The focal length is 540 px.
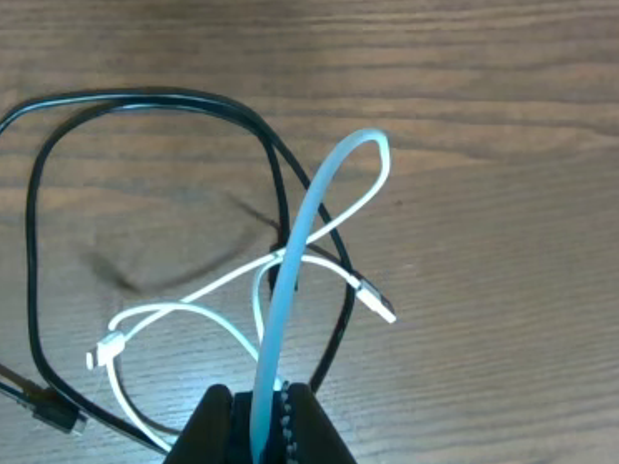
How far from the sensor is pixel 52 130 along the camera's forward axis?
0.269 meters

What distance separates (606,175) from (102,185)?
0.297 m

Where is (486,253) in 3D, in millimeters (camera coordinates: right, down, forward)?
(102, 13, 327)

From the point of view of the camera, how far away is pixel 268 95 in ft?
0.969

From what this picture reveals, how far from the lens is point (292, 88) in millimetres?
298

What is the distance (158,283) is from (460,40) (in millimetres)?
221

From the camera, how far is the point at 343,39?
305 millimetres

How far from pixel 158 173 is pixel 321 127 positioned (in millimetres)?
93

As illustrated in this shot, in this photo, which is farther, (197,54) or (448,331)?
(448,331)

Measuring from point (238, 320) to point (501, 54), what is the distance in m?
0.218

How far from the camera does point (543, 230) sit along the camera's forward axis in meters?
0.335

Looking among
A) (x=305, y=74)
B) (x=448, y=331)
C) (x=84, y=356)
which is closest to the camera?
(x=84, y=356)

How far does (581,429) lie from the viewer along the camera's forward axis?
343 millimetres

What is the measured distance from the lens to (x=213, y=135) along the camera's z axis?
289 mm

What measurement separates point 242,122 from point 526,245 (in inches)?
7.19

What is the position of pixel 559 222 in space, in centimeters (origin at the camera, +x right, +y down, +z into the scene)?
(14.9, -0.6, 33.8)

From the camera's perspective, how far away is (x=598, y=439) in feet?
1.134

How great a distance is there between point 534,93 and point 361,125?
11.0 cm

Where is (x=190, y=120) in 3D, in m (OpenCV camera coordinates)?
(-0.064, -0.060, 0.285)

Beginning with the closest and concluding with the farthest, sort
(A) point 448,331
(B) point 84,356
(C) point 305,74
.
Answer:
(B) point 84,356, (C) point 305,74, (A) point 448,331

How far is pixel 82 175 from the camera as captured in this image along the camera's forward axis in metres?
0.273

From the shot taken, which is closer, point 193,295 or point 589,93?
point 193,295

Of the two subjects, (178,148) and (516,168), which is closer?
(178,148)
